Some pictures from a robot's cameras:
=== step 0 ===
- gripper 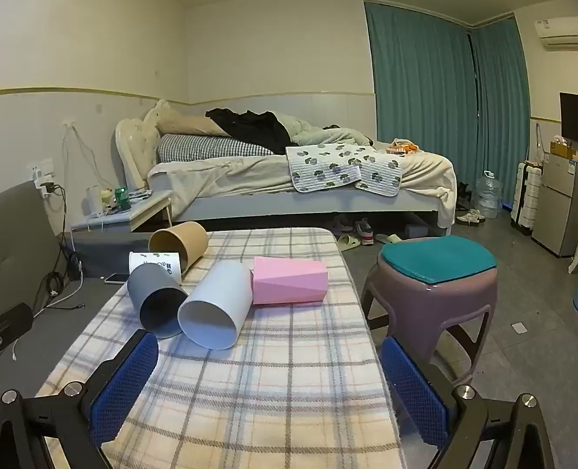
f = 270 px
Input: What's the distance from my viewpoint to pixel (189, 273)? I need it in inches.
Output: About 17.5 inches.
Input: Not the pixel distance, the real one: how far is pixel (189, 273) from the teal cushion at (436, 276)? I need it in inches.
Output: My estimate is 18.6 inches.
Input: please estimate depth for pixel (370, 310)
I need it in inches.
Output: 30.1 inches.
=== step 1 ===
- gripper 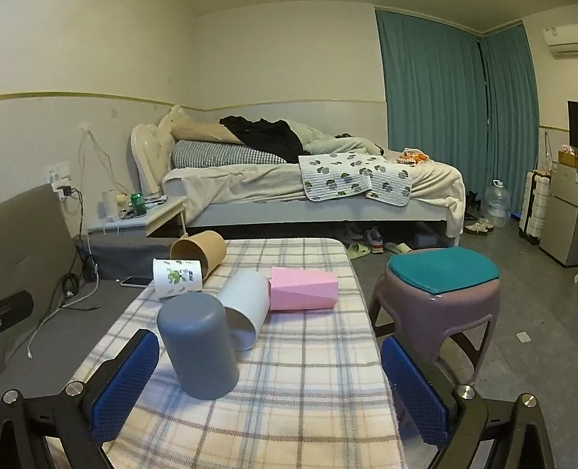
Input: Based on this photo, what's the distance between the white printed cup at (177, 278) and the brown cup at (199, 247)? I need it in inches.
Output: Straight line: 3.4 inches.
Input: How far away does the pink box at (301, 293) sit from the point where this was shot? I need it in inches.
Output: Its depth is about 14.2 inches.
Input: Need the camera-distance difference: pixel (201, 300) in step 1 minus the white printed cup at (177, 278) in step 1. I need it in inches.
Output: Roughly -6.4 inches.
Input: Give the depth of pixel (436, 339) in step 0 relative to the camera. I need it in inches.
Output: Roughly 18.2 inches from the viewpoint.
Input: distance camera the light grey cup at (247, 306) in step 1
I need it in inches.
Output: Estimated at 11.9 inches.
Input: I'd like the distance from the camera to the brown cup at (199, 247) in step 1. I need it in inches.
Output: Roughly 18.8 inches.
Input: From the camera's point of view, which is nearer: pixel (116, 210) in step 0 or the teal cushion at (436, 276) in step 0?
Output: the teal cushion at (436, 276) in step 0
